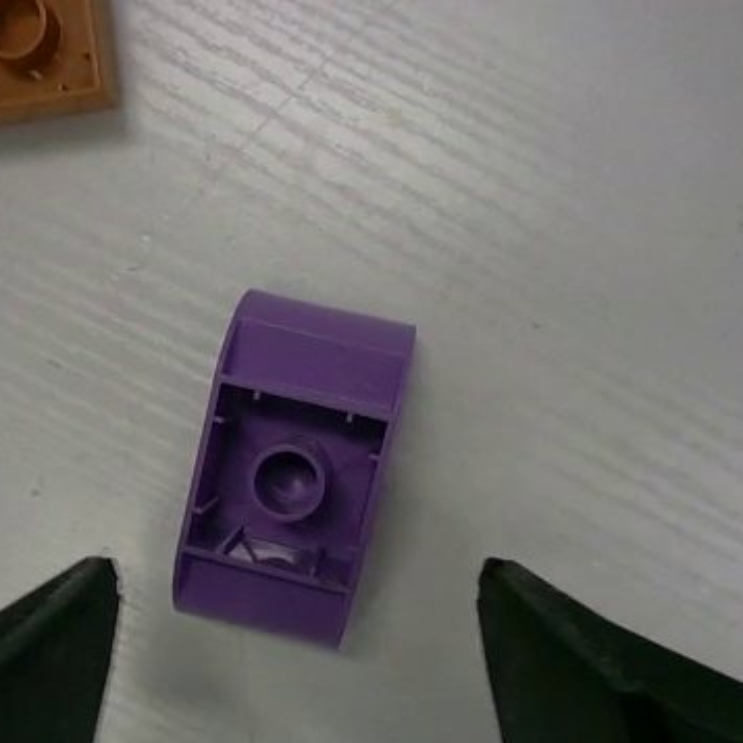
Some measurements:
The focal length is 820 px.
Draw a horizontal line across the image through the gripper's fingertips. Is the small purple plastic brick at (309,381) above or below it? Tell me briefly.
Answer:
The small purple plastic brick at (309,381) appears above the gripper's fingertips in the image.
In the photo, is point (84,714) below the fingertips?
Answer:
Yes.
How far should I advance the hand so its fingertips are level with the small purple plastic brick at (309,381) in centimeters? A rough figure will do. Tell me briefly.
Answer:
Looks like 2 cm.
